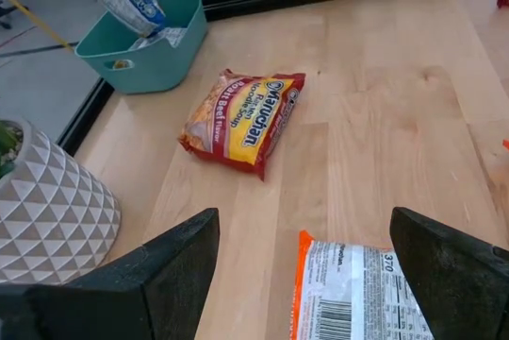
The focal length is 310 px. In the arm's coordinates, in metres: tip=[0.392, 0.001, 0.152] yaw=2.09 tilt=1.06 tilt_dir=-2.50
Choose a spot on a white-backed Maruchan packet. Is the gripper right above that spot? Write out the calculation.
White-backed Maruchan packet: pixel (358, 293)
Going straight down, the gripper lands at: (333, 318)
Error right in the picture ~ 0.019 m
Error up in the picture ~ 0.015 m
Picture right, in the arm's axes = (cos(yaw), sin(yaw)) = (cos(2.09), sin(2.09)) = (-0.496, 0.868)
Picture up, in the arm's axes = (-sin(yaw), cos(yaw)) = (-0.868, -0.496)
Move = error right * picture right + error up * picture up = 0.019 * (-0.496, 0.868) + 0.015 * (-0.868, -0.496) = (-0.022, 0.009) m
Target = tip + move = (0.392, 0.001) + (-0.022, 0.009) = (0.370, 0.010) m
Length of the move = sqrt((-0.022)**2 + 0.009**2) = 0.024 m
Lined up (within 0.02 m)? 0.024 >= 0.02, so no
